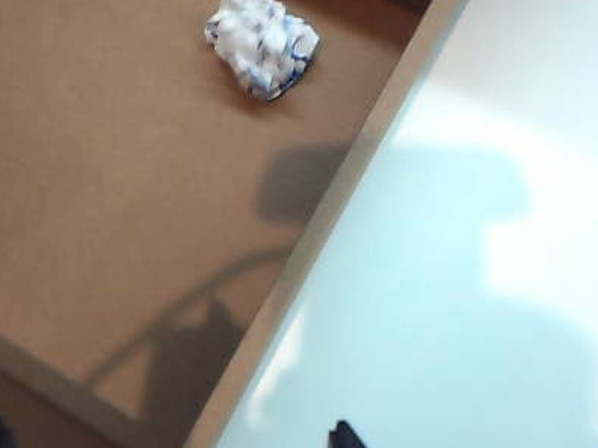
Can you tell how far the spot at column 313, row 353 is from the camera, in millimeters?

231

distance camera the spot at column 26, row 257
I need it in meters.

0.235

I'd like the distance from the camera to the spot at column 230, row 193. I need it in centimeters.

23.8

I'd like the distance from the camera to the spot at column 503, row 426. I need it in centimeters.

22.7

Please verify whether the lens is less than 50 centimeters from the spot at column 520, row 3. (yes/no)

Yes.

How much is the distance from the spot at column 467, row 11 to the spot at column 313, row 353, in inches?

5.2

